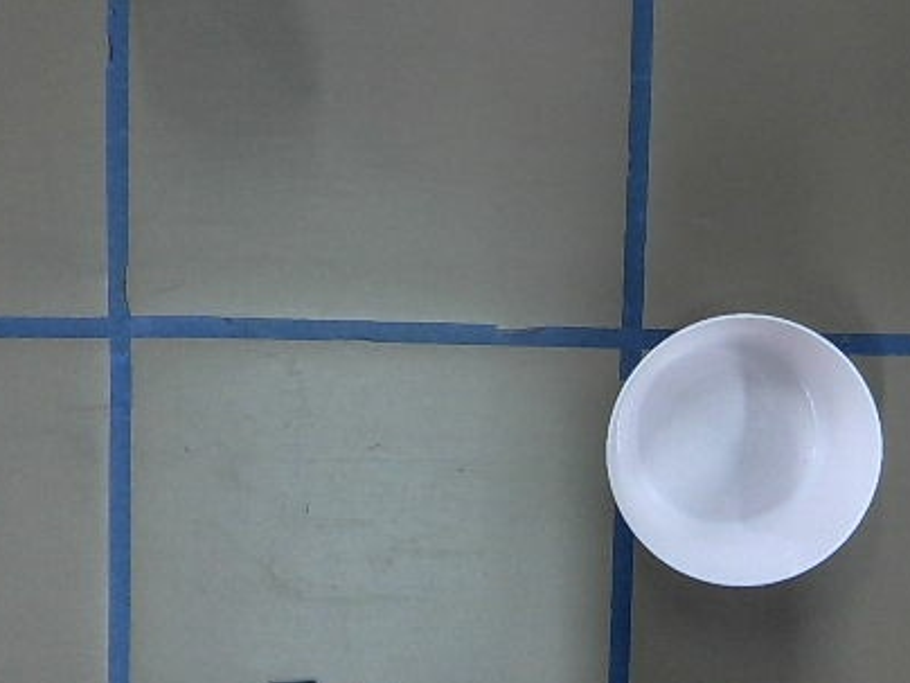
**Please check if the pink bowl's width goes beyond 2.2 inches. (yes/no)**
yes

